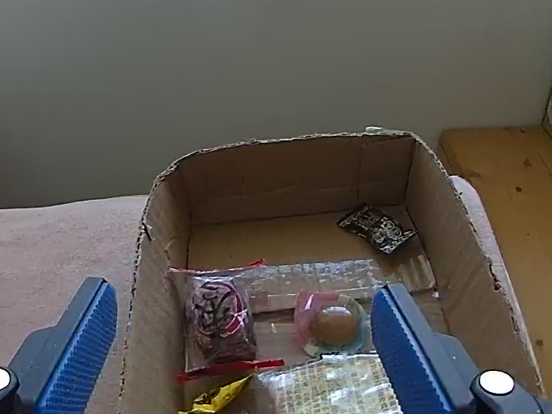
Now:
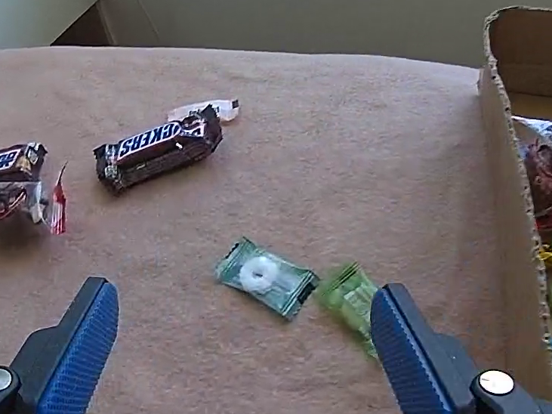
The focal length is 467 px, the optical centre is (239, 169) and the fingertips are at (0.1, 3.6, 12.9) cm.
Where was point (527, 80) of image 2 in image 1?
[231, 211]
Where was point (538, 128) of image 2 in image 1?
[197, 284]
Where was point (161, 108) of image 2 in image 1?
out of view
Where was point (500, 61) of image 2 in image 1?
[195, 203]
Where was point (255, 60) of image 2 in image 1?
[9, 221]
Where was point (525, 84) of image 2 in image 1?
[231, 214]
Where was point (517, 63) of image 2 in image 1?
[217, 198]
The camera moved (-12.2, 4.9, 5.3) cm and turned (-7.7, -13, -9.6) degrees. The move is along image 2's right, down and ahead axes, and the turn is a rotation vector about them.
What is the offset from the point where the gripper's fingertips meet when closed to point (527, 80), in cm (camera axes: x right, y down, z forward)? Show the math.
Match in image 1: (231, 211)
Lens distortion: too large to triangulate
Estimated depth ~ 25.9 cm
Right of the camera ~ 18.9 cm
Down from the camera ~ -5.8 cm
From the fingertips = (right, down, depth) - fingertips = (18.9, -5.8, 25.9) - (0.1, 3.6, 12.9) = (18.8, -9.4, 13.0) cm
If I closed now, would that point be between the fingertips? no
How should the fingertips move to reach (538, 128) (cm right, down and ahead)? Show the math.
Match in image 1: (197, 284)
Lens distortion: too large to triangulate
Estimated depth ~ 19.4 cm
Right of the camera ~ 14.6 cm
Down from the camera ~ -2.0 cm
From the fingertips = (right, down, depth) - fingertips = (14.6, -2.0, 19.4) - (0.1, 3.6, 12.9) = (14.5, -5.6, 6.5) cm
If I closed now, would that point be between the fingertips? no
